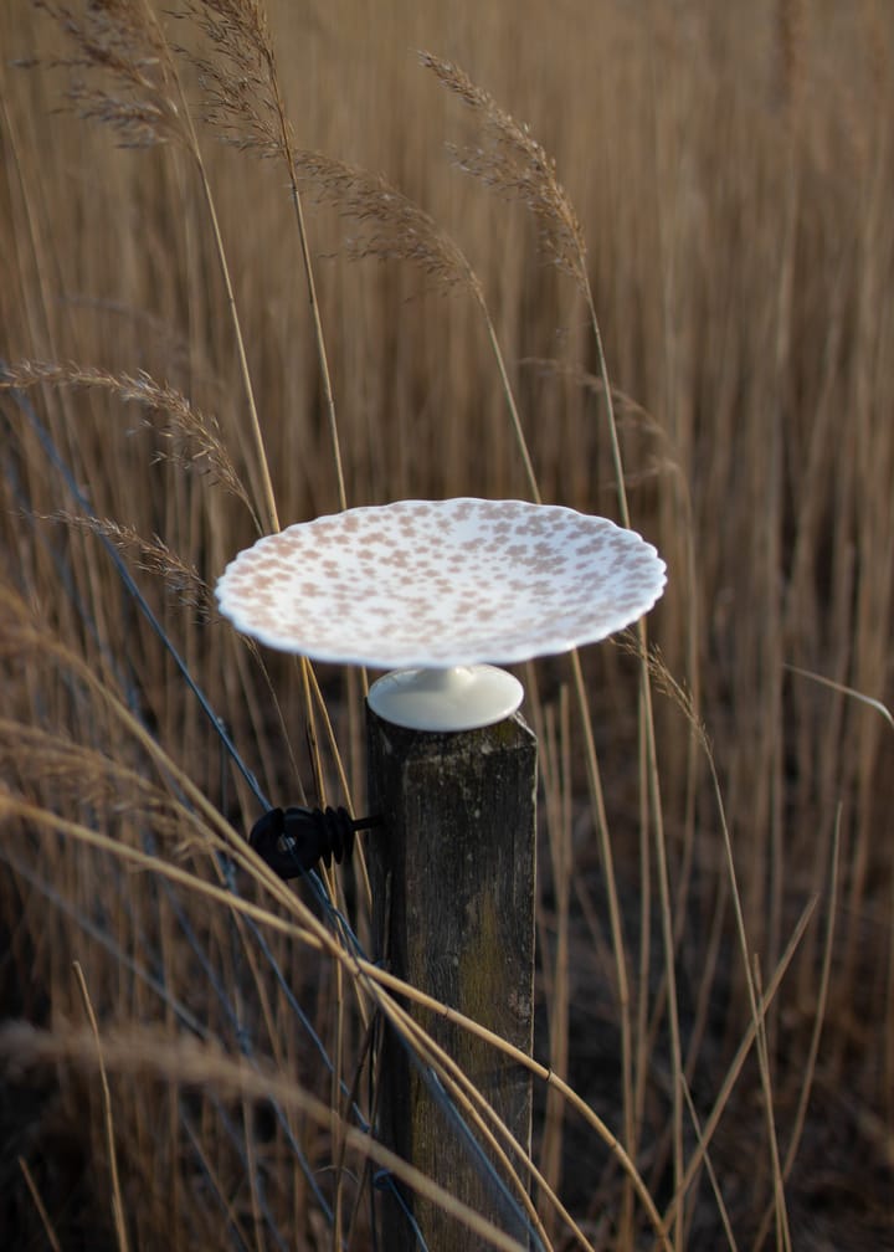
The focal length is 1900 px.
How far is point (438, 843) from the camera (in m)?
0.91
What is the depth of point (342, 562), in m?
0.93
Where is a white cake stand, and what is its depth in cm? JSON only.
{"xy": [442, 596], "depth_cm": 90.6}
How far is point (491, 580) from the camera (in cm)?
91.8
